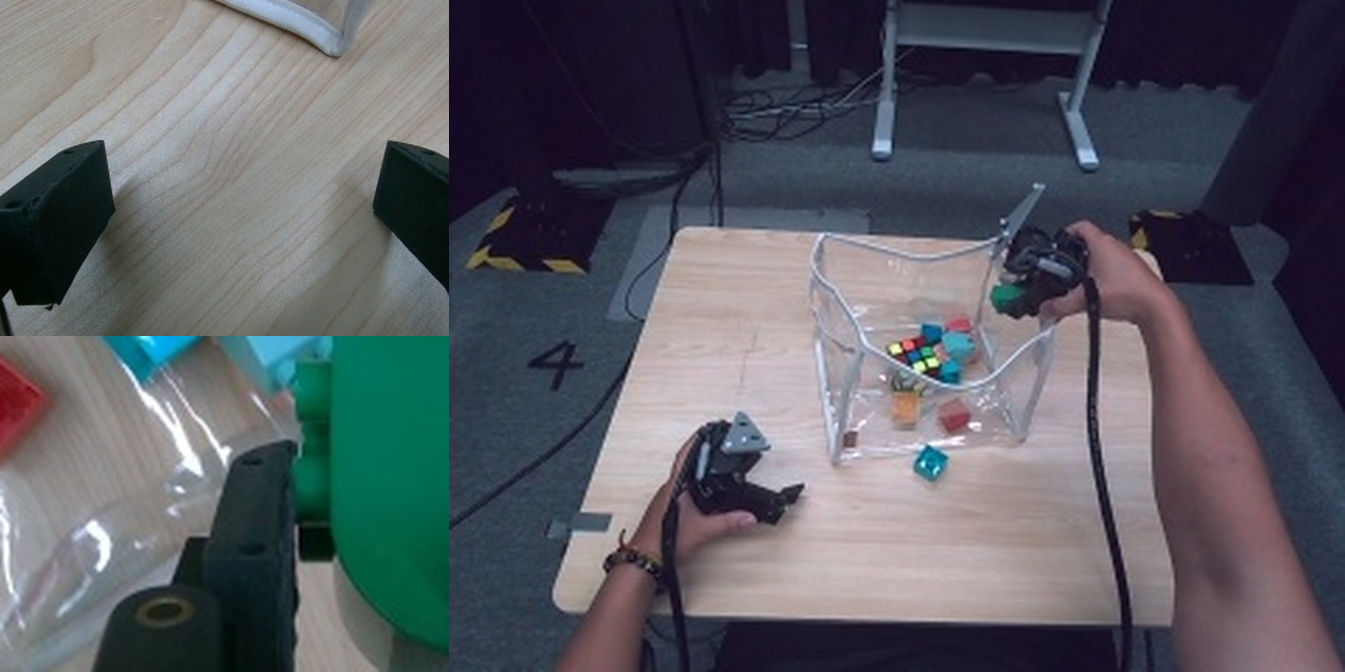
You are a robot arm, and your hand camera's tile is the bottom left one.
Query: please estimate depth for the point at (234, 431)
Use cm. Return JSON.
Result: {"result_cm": 25.1}
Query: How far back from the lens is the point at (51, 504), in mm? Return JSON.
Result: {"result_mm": 248}
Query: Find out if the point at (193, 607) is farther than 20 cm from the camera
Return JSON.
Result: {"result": false}
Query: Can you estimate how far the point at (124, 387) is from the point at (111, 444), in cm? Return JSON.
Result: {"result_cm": 2.0}
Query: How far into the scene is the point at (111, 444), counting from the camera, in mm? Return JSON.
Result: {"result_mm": 248}
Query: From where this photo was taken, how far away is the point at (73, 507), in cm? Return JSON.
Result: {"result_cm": 24.8}
